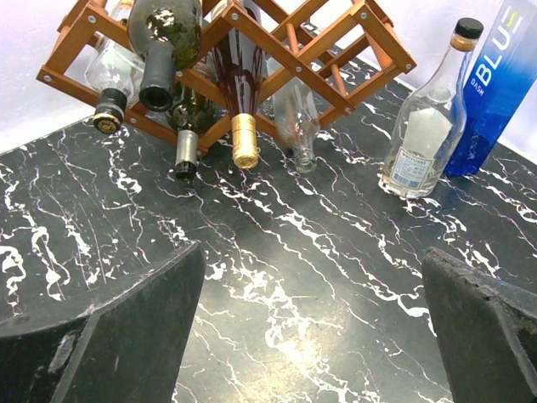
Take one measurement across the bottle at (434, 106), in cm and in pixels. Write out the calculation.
True span ≈ 7.6 cm
Endpoints: (408, 97), (465, 117)
Apparent span = √((465 - 408)² + (117 - 97)²) = 60 px
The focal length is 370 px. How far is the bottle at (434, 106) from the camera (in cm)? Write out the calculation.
Depth = focal length · true span / apparent span = 370 · 7.6 / 60 = 46.9 cm
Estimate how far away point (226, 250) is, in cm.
49.0
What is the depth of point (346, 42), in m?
0.844
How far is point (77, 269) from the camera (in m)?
0.456
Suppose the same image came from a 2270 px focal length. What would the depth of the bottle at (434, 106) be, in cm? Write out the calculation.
Depth = focal length · true span / apparent span = 2270 · 7.6 / 60 = 287.5 cm
